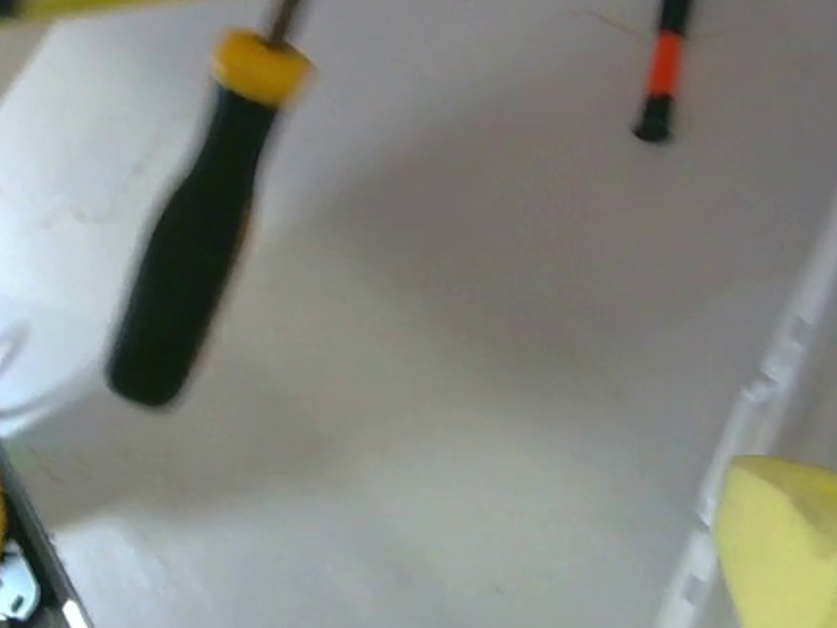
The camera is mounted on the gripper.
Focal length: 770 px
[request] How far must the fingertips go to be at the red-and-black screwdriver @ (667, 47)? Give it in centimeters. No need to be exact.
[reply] 30
